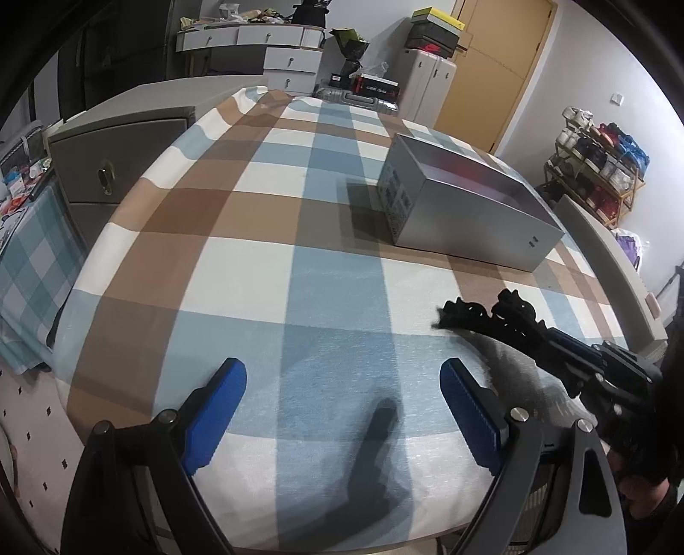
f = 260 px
1. Please give distance of the surface at (303, 312) from the checked tablecloth @ (299, 299). [m] Reply in plain English.
Just about 0.009 m.
2. Compute the depth of the checked tablecloth @ (299, 299) in camera coordinates. [m] Reply in plain English.
Roughly 0.154 m from the viewpoint.
3. What's the distance to the surface at (237, 176) from the camera position? [m] Reply in plain English.
About 0.222 m from the camera.
4. What's the distance from my viewpoint to the surface at (322, 339)? [m] Reply in plain English.
The surface at (322, 339) sits about 0.141 m away.
5. how far is the surface at (461, 463) from the surface at (405, 110) in real life
[m] Reply in plain English.
It's about 1.782 m.
6. So how far away from us is the surface at (221, 256) in this picture? [m] Reply in plain English.
It's about 0.160 m away.
